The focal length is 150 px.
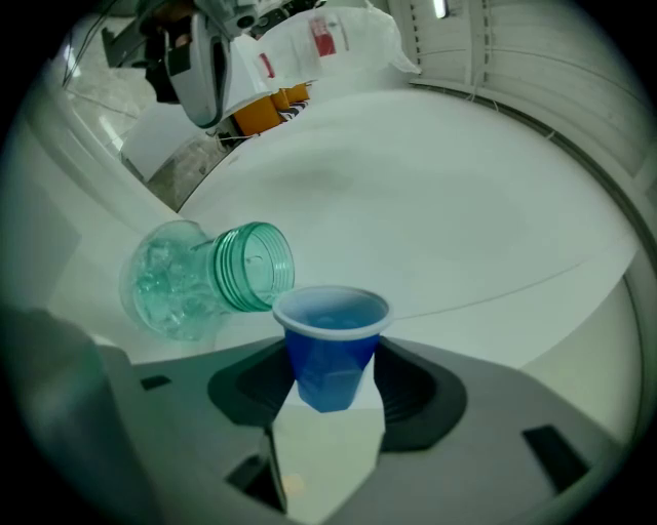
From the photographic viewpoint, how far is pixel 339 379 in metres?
0.079

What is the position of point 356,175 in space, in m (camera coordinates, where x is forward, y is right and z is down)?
(0.333, 0.057, -0.194)

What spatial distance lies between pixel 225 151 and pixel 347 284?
1.758m

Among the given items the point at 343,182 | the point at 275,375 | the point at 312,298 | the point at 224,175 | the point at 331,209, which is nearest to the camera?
the point at 275,375

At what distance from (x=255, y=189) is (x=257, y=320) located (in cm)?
41.4

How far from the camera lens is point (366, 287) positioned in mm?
194

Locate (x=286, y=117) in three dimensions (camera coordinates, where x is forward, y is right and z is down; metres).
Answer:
(1.186, -0.444, -1.404)

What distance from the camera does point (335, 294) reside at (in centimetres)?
11.9

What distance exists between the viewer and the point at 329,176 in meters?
0.359

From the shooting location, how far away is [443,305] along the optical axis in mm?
157

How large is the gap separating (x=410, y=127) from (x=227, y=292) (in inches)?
29.58

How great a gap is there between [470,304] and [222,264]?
250 mm

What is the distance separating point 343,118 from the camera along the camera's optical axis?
2.337ft

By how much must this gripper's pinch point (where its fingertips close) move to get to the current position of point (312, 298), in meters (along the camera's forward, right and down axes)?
(0.013, -0.008, -0.022)

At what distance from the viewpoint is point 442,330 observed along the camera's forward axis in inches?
5.63

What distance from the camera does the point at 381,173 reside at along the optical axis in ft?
1.042

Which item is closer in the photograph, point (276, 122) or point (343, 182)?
point (343, 182)

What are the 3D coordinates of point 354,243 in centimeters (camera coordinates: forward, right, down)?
(23.5, 3.5, -2.4)

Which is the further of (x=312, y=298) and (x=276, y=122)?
(x=276, y=122)

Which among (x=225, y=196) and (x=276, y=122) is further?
(x=276, y=122)

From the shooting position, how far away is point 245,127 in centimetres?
114.3

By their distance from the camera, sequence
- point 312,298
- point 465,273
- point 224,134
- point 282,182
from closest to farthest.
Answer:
point 312,298, point 465,273, point 282,182, point 224,134

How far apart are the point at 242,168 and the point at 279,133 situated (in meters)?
0.496

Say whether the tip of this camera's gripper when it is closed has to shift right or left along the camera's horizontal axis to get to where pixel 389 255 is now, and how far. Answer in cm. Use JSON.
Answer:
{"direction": "right", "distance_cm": 8.7}

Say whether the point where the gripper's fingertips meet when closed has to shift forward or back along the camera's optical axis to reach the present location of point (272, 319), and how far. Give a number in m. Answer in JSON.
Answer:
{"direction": "forward", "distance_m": 0.096}

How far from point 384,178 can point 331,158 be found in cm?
20.7

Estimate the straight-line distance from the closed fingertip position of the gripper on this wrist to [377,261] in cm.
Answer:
13.3
